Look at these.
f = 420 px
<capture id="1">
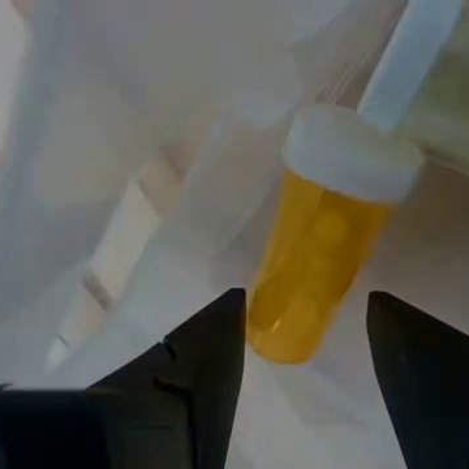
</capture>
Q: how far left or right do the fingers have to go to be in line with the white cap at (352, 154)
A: right: 0.5 centimetres
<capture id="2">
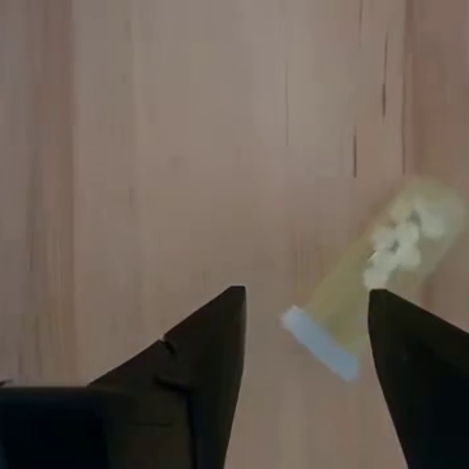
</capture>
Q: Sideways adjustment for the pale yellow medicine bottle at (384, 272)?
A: right: 2.6 centimetres
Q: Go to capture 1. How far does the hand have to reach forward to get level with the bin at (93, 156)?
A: 3.0 centimetres
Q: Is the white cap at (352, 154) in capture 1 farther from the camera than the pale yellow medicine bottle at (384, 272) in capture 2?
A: no
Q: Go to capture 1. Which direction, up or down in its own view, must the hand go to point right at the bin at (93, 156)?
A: up
